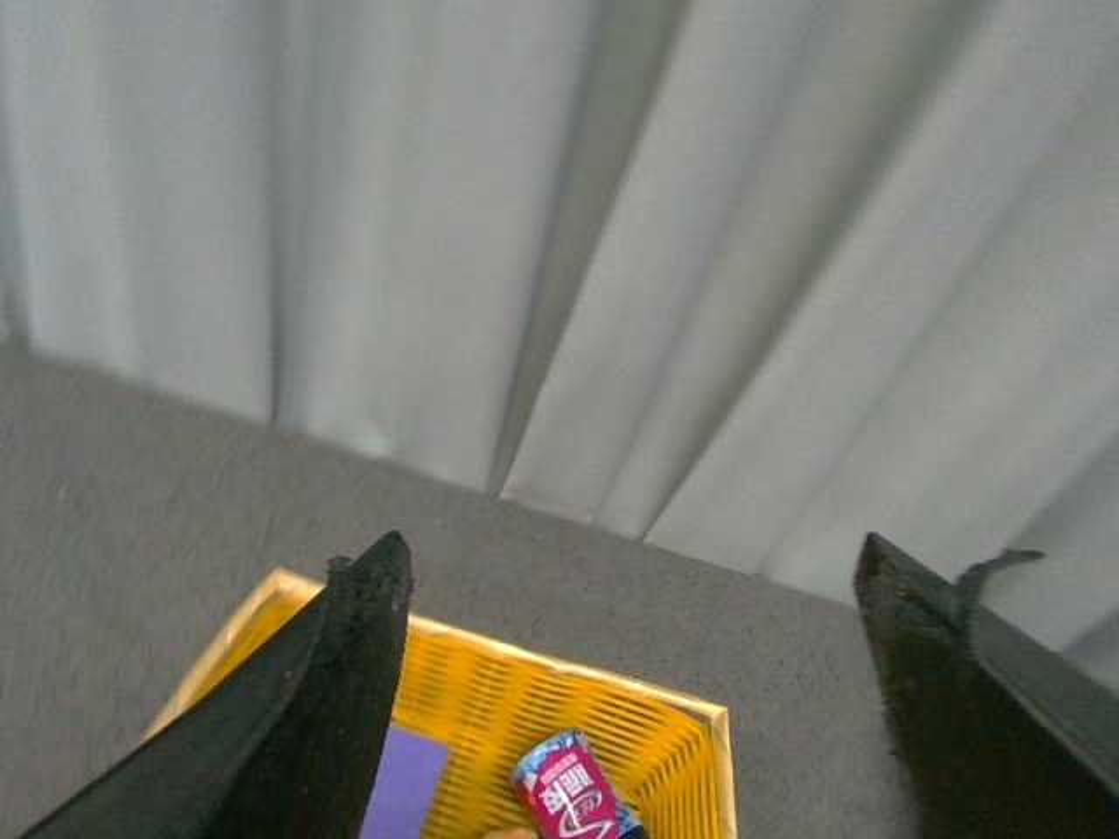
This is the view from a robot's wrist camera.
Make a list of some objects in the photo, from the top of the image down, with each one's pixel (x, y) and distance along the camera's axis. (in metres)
white curtain: [766, 287]; 0.442 m
yellow plastic basket: [667, 752]; 0.413 m
purple box: [411, 764]; 0.336 m
red and blue can: [569, 794]; 0.362 m

